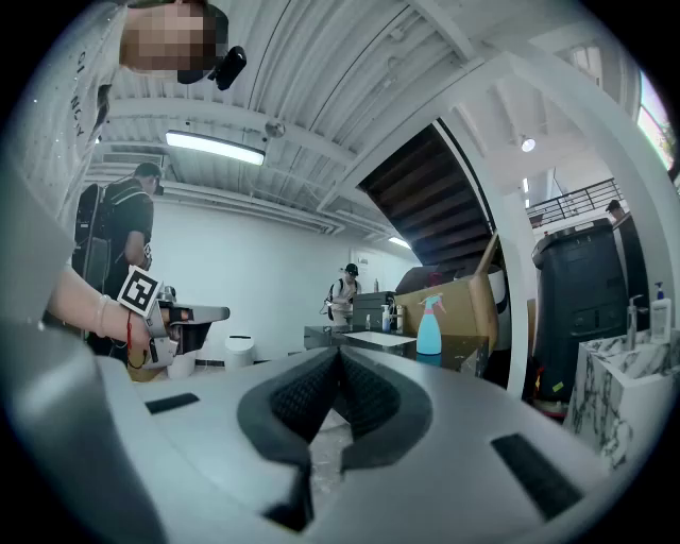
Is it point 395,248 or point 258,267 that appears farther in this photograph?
point 395,248

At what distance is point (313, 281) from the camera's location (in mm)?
2957

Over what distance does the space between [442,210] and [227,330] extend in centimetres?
349.8

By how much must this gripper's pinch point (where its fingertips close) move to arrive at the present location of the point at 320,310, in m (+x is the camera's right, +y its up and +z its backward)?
(-0.339, -0.693, -2.802)

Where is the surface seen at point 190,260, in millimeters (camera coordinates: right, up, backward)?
(-2283, 149, -1954)

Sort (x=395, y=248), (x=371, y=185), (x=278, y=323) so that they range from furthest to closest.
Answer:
1. (x=395, y=248)
2. (x=278, y=323)
3. (x=371, y=185)

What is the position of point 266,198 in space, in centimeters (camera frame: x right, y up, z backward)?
(-130.8, 130.1, -260.0)

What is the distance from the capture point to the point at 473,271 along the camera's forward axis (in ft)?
4.208

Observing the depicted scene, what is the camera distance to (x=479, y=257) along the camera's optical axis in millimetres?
2040

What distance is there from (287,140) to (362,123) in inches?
35.51

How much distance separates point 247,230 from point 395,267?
3.569 meters

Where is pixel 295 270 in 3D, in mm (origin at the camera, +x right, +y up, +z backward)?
(-773, 2, -2822)

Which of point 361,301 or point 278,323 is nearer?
point 361,301

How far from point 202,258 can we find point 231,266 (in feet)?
1.577

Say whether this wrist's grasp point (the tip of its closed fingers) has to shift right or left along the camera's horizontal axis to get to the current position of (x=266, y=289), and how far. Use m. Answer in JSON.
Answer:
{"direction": "left", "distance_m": 1.190}

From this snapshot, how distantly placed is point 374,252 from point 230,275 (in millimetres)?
3105

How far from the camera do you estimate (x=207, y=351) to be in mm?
1834

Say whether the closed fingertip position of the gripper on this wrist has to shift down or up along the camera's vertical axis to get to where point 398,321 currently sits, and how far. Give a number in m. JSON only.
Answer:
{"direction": "down", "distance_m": 0.267}

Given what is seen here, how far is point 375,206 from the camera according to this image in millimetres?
2542

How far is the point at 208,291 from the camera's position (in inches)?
80.02

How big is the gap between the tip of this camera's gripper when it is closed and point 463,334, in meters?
0.874

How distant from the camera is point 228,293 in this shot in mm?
2184

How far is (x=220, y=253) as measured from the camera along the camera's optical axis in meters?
2.215

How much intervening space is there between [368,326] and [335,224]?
2.214 metres

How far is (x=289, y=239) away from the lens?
286.5cm

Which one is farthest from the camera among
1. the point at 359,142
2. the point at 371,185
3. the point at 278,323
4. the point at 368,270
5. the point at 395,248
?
the point at 395,248

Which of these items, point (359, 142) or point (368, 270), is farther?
point (368, 270)
